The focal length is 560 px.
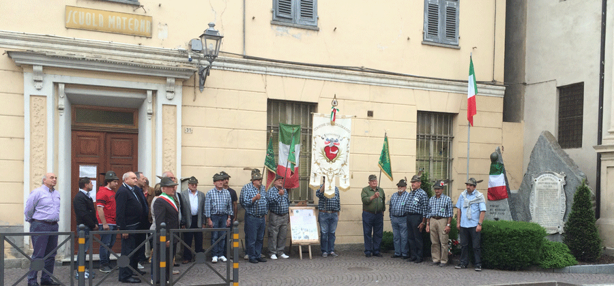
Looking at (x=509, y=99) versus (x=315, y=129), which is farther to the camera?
(x=509, y=99)

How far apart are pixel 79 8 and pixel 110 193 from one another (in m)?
3.50

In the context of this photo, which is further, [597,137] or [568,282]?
[597,137]

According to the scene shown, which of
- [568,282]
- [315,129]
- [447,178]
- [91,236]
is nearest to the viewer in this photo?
[91,236]

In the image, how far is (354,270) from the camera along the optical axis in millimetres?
10000

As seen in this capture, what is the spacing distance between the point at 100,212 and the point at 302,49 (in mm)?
5426

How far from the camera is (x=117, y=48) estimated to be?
33.8 ft

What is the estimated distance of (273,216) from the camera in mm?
11125

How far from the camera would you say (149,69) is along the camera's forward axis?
34.1ft

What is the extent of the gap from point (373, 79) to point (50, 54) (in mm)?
6635

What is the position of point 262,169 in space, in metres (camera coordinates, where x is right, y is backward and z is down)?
(-0.91, -11.53, 0.56)

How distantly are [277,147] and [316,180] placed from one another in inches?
50.3

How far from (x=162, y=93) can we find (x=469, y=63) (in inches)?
291

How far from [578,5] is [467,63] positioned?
108 inches

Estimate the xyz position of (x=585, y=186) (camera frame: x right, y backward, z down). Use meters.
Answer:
(5.60, -11.23, 0.88)

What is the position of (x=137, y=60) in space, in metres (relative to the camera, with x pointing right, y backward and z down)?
(-3.18, -10.48, -1.54)

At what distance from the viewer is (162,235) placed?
744 centimetres

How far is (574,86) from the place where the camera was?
42.6ft

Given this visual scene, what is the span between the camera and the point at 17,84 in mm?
9711

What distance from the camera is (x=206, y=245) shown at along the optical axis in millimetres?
11055

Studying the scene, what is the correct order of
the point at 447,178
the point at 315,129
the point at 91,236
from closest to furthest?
the point at 91,236 < the point at 315,129 < the point at 447,178

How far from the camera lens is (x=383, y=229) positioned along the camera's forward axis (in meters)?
12.6

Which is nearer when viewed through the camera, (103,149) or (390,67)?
(103,149)
